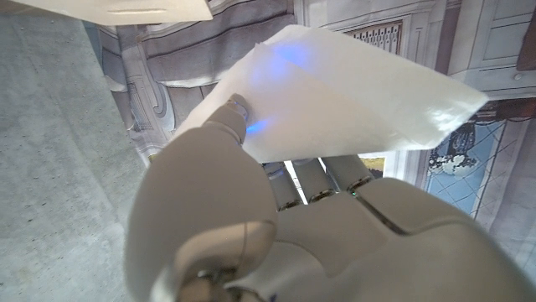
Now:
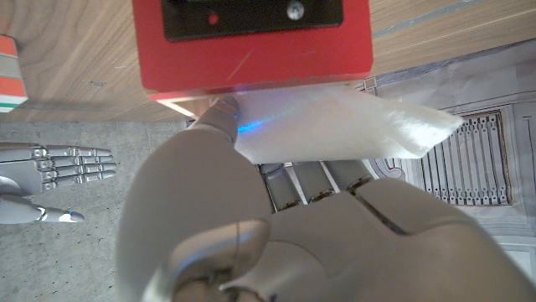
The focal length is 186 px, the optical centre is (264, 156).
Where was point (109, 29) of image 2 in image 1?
out of view
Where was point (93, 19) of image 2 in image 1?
out of view
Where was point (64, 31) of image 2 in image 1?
out of view
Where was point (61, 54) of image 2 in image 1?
out of view
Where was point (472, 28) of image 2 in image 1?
out of view
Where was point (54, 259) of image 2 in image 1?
out of view
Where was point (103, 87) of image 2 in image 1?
out of view
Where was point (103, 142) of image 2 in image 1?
out of view
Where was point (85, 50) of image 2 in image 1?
out of view
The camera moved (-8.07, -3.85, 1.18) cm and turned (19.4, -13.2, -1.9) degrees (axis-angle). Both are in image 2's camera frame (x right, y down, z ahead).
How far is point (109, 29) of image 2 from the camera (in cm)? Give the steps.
Same point in image 1: out of view, so can't triangulate
Depth: about 18.5 cm
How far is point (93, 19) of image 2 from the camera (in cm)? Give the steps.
Same point in image 1: out of view, so can't triangulate
Depth: about 16.9 cm
